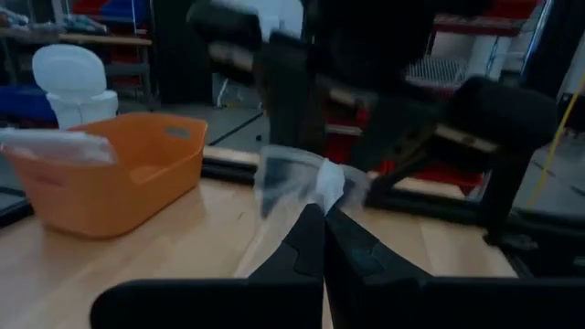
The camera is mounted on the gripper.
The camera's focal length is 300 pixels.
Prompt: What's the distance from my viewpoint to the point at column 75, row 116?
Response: 217.6 cm

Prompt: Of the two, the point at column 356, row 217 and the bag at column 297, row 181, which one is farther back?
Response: the point at column 356, row 217

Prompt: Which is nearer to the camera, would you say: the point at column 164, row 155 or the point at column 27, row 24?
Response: the point at column 164, row 155

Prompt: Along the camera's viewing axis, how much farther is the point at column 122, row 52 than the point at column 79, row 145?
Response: 308.9 cm

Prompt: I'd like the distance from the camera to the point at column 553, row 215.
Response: 54.7 cm

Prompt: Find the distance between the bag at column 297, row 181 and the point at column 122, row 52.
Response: 410.6 cm

